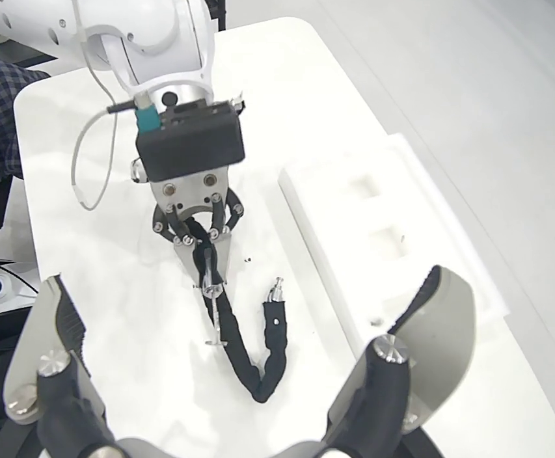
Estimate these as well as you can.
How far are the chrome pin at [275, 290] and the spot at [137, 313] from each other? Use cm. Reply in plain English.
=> Just about 19.3cm.
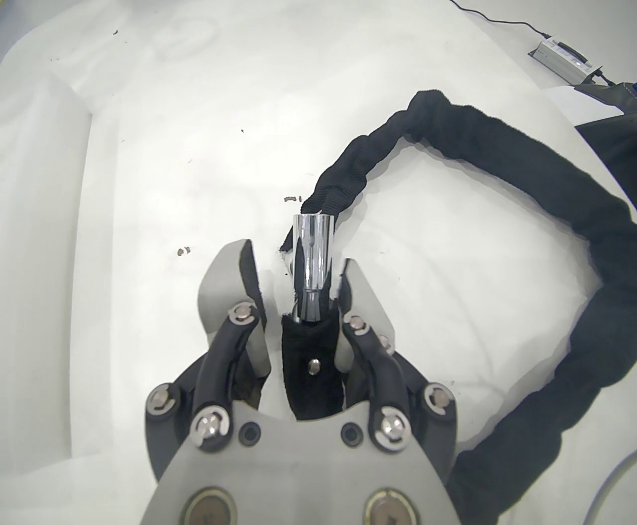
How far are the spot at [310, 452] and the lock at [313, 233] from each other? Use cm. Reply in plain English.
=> Just about 8.1cm.
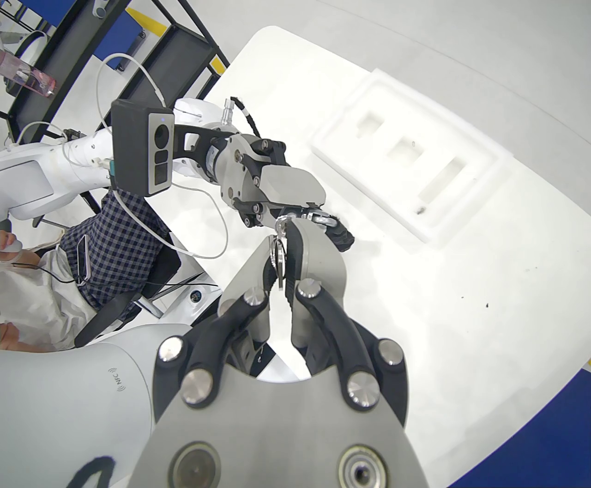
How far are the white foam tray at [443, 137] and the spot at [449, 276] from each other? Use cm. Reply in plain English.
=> Just about 26.1cm.
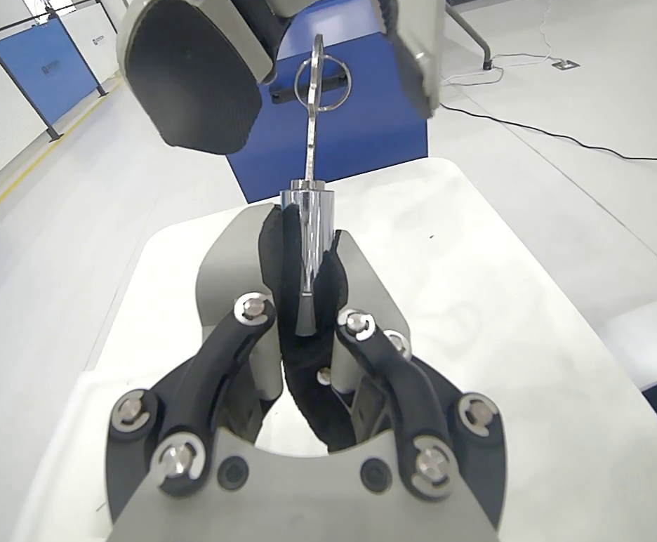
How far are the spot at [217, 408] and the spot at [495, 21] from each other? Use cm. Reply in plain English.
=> Just about 378.5cm.
